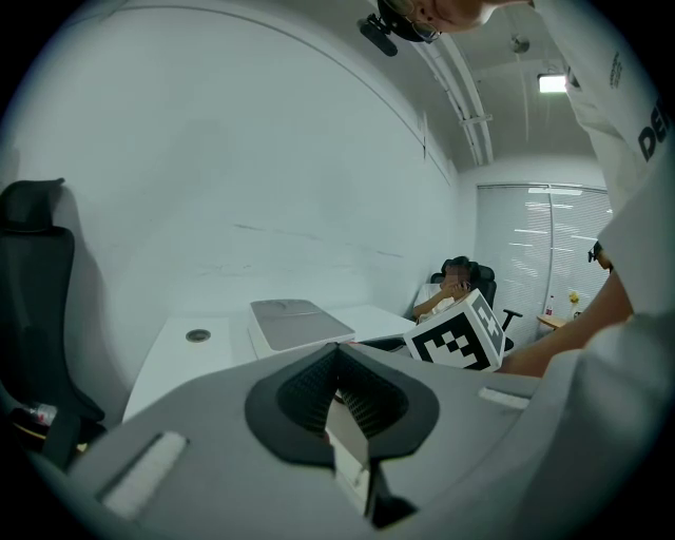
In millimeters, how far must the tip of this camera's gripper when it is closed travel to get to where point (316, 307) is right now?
400

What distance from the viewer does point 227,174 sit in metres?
0.41

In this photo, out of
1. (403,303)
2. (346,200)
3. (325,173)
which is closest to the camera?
(325,173)

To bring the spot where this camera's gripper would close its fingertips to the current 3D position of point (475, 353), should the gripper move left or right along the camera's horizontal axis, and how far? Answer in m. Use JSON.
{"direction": "right", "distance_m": 0.097}

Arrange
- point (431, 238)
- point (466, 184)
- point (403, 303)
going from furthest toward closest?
point (466, 184)
point (431, 238)
point (403, 303)

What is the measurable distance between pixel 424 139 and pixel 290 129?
56.18 inches

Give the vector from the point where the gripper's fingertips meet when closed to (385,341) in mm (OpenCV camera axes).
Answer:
(67, 63, 122)

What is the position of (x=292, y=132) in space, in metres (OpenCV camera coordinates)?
(-0.179, -0.538, 0.508)

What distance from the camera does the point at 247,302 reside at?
516 millimetres

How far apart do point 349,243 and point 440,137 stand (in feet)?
7.02

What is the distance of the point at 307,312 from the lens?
1.430 ft

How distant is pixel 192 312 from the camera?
1.308ft

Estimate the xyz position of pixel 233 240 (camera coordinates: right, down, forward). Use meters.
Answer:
(-0.339, -0.086, 0.462)

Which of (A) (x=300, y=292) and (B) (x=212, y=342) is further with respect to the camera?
(A) (x=300, y=292)

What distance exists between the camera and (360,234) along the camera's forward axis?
0.81m

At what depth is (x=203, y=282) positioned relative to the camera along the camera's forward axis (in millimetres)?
415

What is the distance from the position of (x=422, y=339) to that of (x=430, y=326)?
14 mm

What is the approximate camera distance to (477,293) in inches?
5.18

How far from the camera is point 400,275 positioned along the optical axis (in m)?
1.11

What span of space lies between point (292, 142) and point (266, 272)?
1.695ft

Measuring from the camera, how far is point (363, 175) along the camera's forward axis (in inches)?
30.17

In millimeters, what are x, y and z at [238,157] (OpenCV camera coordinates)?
(-329, -366, 417)

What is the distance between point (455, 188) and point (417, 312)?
80.04 inches

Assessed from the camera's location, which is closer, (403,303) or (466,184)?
(403,303)

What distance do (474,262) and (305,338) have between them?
1548 millimetres

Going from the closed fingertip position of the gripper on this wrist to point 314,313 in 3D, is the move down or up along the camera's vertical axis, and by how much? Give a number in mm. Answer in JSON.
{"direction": "down", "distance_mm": 79}

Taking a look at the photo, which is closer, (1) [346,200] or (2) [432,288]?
(1) [346,200]
